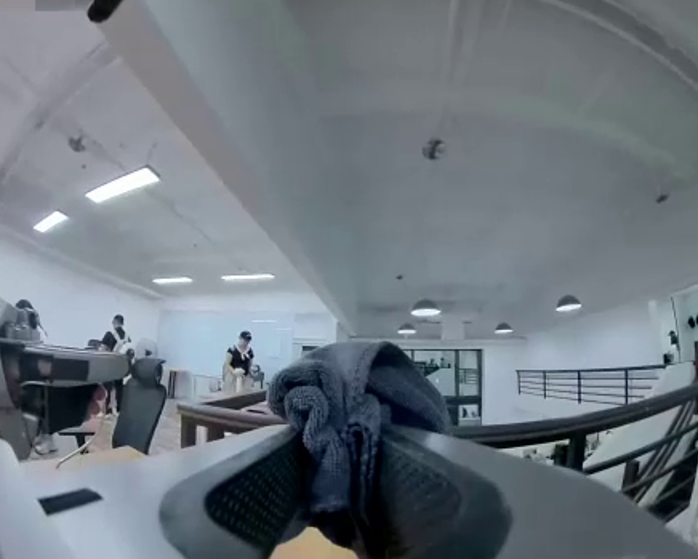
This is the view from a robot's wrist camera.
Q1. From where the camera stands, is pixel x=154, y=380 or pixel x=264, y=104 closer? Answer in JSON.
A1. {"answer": "pixel x=154, y=380"}

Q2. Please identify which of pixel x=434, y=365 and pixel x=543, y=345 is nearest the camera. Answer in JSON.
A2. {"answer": "pixel x=543, y=345"}

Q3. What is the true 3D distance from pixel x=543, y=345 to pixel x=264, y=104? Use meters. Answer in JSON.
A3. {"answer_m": 7.78}

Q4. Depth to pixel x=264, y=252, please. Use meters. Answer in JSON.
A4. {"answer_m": 5.12}

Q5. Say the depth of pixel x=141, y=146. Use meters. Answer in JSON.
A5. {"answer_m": 2.29}

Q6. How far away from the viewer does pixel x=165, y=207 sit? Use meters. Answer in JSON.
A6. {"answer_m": 3.52}

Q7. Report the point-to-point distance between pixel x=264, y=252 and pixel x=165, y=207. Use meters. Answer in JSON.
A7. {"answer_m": 2.17}

